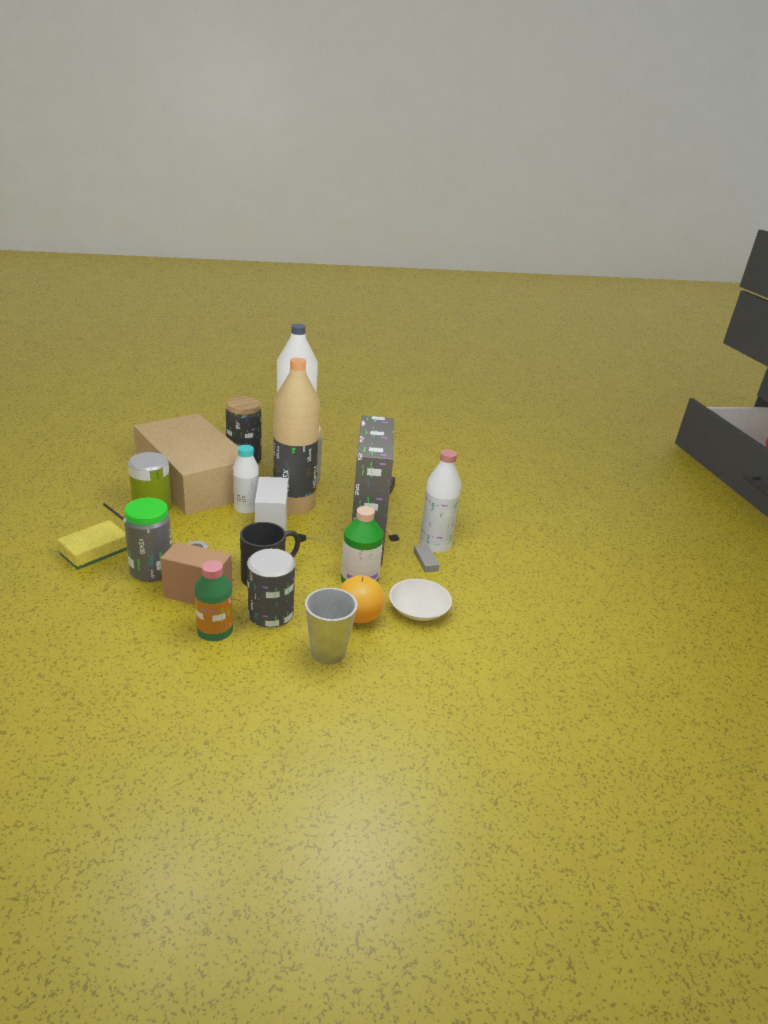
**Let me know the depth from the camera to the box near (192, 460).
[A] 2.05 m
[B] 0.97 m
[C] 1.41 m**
C

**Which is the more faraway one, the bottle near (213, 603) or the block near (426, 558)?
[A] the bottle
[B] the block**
B

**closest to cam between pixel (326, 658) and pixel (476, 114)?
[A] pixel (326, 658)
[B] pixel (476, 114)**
A

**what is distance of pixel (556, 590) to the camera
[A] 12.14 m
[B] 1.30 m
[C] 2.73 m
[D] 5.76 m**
B

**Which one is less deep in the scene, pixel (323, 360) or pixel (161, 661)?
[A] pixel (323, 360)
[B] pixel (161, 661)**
B

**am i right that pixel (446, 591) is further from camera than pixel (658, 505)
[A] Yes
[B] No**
B

